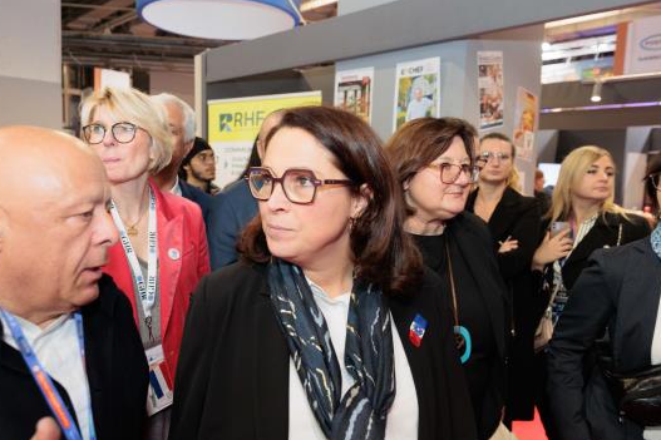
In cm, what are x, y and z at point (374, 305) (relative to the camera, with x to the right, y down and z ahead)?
(12, 23, 146)

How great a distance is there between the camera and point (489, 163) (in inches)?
136

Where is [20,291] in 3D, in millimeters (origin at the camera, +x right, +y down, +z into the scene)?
(-606, 140, 1041)

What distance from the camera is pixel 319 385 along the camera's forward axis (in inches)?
50.8

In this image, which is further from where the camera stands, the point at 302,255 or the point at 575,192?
the point at 575,192

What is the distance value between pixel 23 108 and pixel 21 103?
0.20ft

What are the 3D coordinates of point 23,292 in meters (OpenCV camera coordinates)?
(-0.60, 0.14, 1.04)

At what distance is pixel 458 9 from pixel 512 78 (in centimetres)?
81

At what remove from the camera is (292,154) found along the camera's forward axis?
1.36m

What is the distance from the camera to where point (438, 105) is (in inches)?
156

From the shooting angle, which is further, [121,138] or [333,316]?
[121,138]

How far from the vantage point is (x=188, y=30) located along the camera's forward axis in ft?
11.3

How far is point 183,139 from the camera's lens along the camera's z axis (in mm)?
2988

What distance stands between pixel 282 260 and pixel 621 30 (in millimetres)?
9386

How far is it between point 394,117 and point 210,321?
10.7 ft

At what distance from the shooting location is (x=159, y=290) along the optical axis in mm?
1908

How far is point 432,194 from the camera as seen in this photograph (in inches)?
81.0

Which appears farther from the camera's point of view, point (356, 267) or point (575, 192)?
point (575, 192)

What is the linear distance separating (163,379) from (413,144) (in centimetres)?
125

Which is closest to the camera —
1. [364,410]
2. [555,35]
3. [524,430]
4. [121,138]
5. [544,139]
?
[364,410]

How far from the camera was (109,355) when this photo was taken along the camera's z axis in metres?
1.22

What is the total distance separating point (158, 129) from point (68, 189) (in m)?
1.06

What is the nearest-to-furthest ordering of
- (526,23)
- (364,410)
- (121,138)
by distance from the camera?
(364,410) → (121,138) → (526,23)
